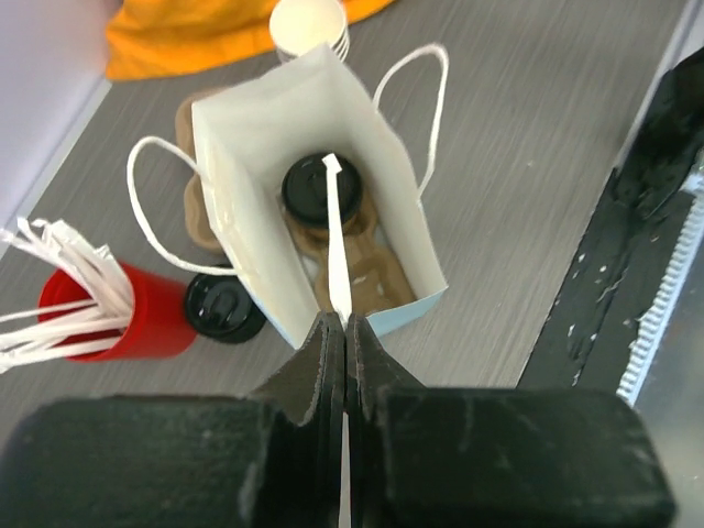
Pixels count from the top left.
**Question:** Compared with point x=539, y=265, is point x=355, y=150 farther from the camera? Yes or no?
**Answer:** No.

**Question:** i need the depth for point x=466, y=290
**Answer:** 54.5 centimetres.

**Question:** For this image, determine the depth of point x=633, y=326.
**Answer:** 51.9 centimetres.

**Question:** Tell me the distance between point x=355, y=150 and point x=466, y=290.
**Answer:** 22.6 centimetres.

